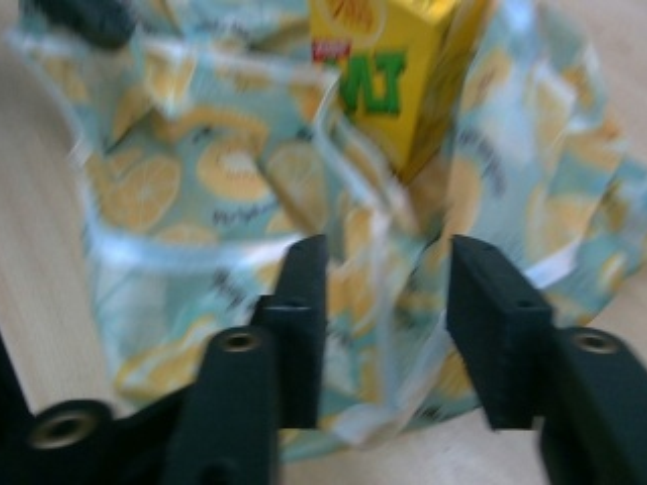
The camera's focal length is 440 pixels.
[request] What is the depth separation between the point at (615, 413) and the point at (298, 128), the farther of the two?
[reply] 169 millimeters
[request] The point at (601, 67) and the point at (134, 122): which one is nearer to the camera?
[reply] the point at (134, 122)
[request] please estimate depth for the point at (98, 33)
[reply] 204 millimeters
